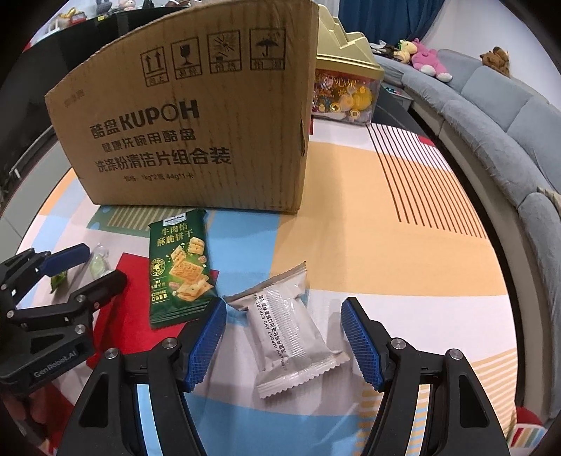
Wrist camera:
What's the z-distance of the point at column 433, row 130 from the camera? 0.922 m
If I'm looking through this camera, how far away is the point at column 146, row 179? 0.145 m
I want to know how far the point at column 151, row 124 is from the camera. 0.104 m
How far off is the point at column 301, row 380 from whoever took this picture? 0.093 m
